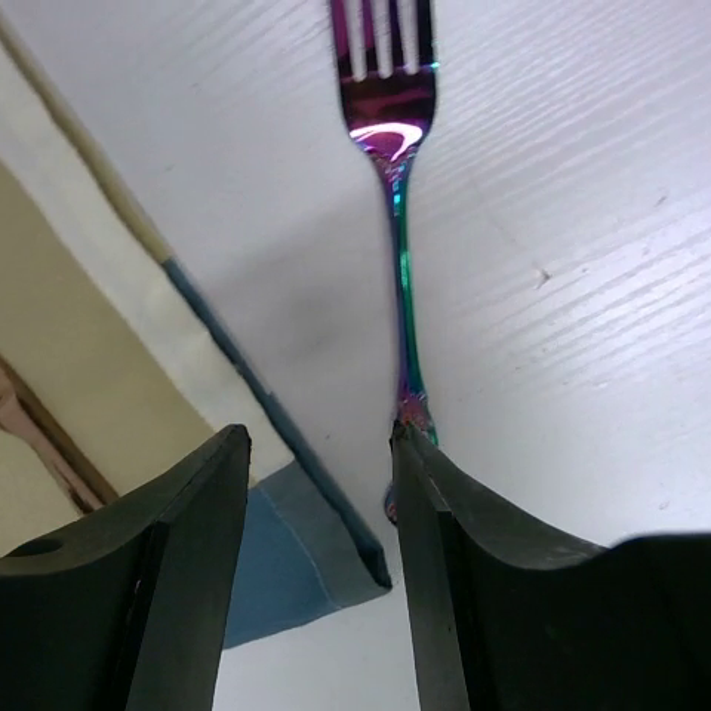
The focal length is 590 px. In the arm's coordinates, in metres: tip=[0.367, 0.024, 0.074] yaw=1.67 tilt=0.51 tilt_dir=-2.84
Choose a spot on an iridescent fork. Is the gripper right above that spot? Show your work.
Iridescent fork: at (400, 252)
Spot straight below the gripper: (339, 367)
Gap right in the picture ≈ 0.018 m
Gap up in the picture ≈ 0.038 m
Picture right, in the arm's axes = (cos(yaw), sin(yaw)) = (cos(1.67), sin(1.67)) = (-0.099, 0.995)
Picture up, in the arm's axes = (-sin(yaw), cos(yaw)) = (-0.995, -0.099)
Move = gap right * picture right + gap up * picture up = 0.018 * (-0.099, 0.995) + 0.038 * (-0.995, -0.099) = (-0.040, 0.014) m
New position = tip + move = (0.367, 0.024) + (-0.040, 0.014) = (0.327, 0.038) m
Distance to move = sqrt((-0.040)^2 + 0.014^2) = 0.042 m
Lined up (within 0.02 m)? 0.042 >= 0.02, so no
